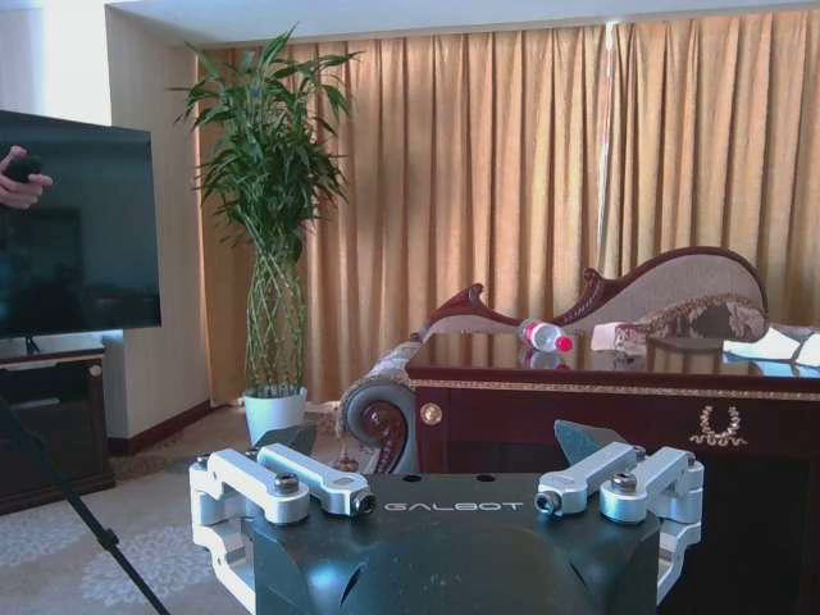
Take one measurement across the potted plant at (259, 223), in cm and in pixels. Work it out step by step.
Real size ~ 188.1 cm
Edge pixels: (249, 434), (268, 44)
Apparent size = sqrt((268 - 249)**2 + (434 - 44)**2) = 390 px
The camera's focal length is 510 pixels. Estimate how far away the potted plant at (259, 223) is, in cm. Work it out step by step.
Distance = focal length * real size / apparent size = 510 * 188.1 / 390 = 246.0 cm
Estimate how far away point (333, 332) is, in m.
3.26
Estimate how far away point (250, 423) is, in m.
2.55
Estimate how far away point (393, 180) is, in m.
3.10
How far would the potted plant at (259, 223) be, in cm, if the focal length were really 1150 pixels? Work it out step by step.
Distance = focal length * real size / apparent size = 1150 * 188.1 / 390 = 554.7 cm
